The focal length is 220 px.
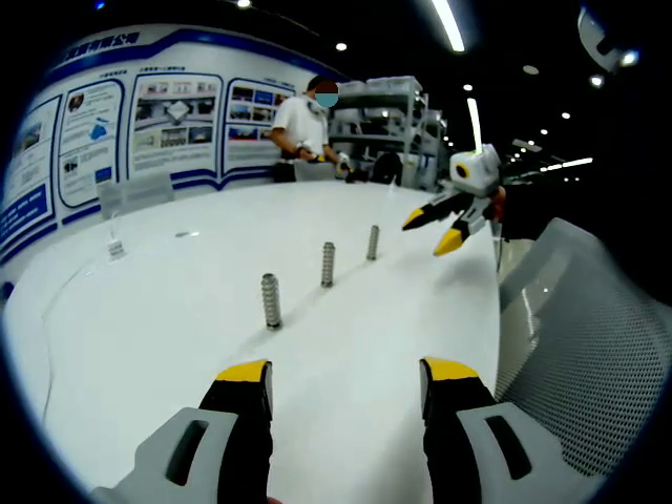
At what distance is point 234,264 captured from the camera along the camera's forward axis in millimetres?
322

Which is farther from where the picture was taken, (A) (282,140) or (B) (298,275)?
(A) (282,140)

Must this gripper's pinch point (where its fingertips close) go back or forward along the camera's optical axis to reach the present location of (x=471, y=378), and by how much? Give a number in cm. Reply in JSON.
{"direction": "back", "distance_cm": 4.1}

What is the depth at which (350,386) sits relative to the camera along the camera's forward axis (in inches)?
6.16

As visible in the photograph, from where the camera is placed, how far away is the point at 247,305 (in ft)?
0.78

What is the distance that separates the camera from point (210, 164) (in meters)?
1.83

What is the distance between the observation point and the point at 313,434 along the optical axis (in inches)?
4.54

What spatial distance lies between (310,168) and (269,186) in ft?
1.55

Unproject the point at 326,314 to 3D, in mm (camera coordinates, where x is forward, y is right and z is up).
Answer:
(239, -17, -62)

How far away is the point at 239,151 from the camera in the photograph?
2052 mm

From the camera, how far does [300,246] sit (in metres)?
0.41

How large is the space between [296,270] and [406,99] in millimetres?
2605

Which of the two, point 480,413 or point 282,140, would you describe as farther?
point 282,140

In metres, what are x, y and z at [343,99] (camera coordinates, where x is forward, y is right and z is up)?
(2.380, 0.025, 2.080)

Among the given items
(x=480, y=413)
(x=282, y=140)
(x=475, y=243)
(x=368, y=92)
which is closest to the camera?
(x=480, y=413)

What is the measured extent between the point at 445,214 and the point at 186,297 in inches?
16.23

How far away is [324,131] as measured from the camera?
1582mm

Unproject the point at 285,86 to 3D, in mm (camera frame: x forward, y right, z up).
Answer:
(2109, -709, 2142)

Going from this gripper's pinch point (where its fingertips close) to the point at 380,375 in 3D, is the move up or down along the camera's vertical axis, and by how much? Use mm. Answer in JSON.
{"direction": "down", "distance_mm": 40}

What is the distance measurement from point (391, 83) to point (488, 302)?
2.65 meters

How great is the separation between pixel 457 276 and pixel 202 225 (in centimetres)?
58.1

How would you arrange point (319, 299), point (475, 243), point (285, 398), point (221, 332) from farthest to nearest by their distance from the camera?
1. point (475, 243)
2. point (319, 299)
3. point (221, 332)
4. point (285, 398)

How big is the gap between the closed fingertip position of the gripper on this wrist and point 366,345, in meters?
0.09

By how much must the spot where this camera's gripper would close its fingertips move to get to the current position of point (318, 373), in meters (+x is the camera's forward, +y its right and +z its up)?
(0.051, -0.023, -0.037)

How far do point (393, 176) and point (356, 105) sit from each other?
1348 millimetres

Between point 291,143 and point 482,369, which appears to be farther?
point 291,143

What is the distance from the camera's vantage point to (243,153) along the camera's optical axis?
2095mm
